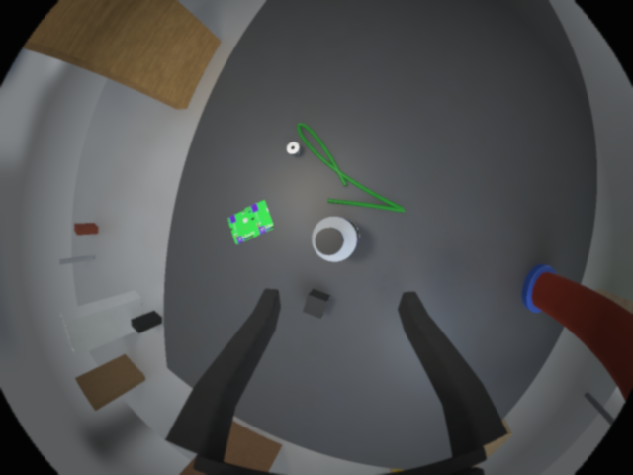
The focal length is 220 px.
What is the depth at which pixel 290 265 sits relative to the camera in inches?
14.27

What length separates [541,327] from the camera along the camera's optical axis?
246 millimetres

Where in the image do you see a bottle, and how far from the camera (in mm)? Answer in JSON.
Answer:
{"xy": [334, 238], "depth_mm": 228}

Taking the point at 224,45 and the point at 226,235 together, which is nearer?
the point at 226,235

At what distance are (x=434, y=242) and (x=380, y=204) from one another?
10.5cm

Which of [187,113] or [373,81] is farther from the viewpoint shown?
[187,113]

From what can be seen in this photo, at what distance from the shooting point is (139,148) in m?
1.35

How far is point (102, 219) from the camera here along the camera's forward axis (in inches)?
63.28

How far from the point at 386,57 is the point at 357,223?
0.32 meters

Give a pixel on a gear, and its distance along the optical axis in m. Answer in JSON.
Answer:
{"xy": [294, 149], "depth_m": 0.330}

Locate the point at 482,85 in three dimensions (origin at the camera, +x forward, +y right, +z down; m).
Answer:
(0.252, 0.311, -0.285)

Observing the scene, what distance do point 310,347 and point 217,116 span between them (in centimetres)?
50.5

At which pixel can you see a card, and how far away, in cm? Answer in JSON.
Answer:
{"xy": [250, 222], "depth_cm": 37.5}

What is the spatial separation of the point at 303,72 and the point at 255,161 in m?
0.20

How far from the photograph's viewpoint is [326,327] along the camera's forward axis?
35.4cm

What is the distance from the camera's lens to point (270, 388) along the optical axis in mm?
396

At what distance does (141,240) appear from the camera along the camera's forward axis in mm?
1373

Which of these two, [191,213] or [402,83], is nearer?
[402,83]

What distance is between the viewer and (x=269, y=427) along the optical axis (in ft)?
1.36

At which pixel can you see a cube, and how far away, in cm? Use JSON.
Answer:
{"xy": [316, 303], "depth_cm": 32.2}

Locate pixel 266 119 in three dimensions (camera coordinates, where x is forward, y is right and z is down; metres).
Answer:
(0.356, -0.093, -0.220)
